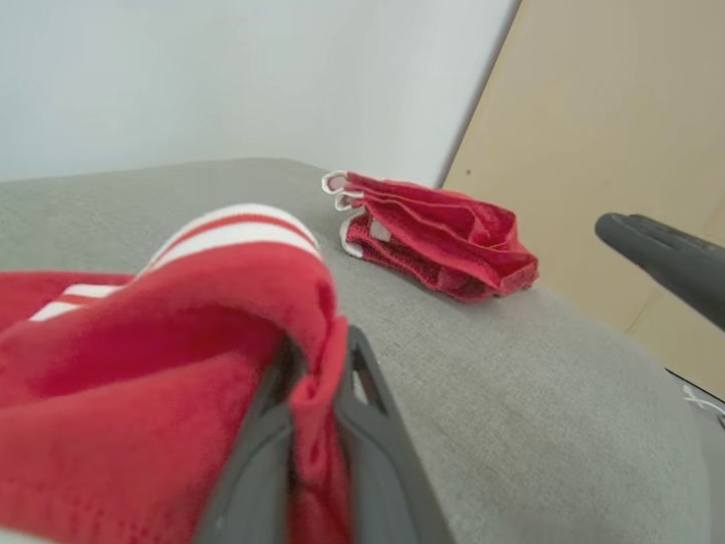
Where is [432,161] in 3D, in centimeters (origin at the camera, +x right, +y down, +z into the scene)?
(16.5, -26.8, 123.8)

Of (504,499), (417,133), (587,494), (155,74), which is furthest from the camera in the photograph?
(417,133)

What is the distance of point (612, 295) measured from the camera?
1.140m

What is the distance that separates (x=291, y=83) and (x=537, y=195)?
74.0cm

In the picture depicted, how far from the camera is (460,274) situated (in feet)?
1.096

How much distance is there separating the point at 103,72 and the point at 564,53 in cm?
98.6

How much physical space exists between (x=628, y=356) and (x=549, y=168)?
2.887 ft

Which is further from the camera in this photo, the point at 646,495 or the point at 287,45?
the point at 287,45

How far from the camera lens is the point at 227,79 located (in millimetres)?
586

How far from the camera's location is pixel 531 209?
3.997ft

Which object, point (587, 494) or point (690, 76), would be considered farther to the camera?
point (690, 76)

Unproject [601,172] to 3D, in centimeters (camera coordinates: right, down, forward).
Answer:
(51.8, -21.6, 114.0)

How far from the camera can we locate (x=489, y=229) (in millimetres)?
338

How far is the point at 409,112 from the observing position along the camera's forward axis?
1.015m

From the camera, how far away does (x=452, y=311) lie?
332mm

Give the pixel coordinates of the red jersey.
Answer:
(69, 398)

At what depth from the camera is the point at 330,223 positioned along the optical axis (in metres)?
0.393

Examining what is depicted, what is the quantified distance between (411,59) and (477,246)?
0.709 m
